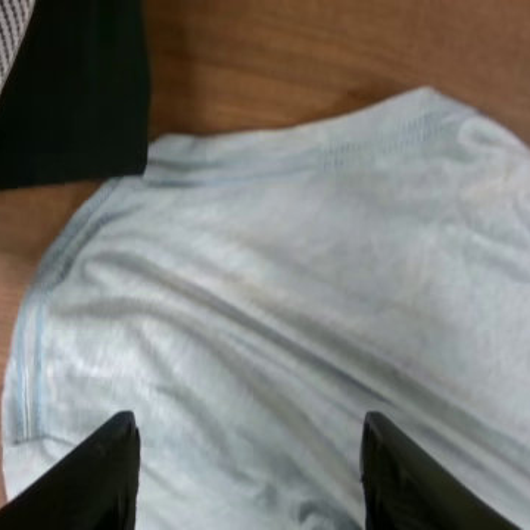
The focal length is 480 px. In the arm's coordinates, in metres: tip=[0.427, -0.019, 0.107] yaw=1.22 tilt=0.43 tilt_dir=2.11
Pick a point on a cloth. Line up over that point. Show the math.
Cloth: at (349, 265)
Going straight down, the gripper lands at: (175, 310)
Gap right in the image ~ 0.083 m
Gap up in the image ~ 0.018 m
Image right, in the arm's axes = (cos(yaw), sin(yaw)) = (cos(1.22), sin(1.22)) = (0.344, 0.939)
Image up, in the arm's axes = (-sin(yaw), cos(yaw)) = (-0.939, 0.344)
Move = gap right * image right + gap up * image up = 0.083 * (0.344, 0.939) + 0.018 * (-0.939, 0.344) = (0.012, 0.084) m
New position = tip + move = (0.427, -0.019) + (0.012, 0.084) = (0.439, 0.065) m
Distance to move = sqrt(0.012**2 + 0.084**2) = 0.085 m
Lined up before moving (within 0.02 m)? 0.085 >= 0.02, so no
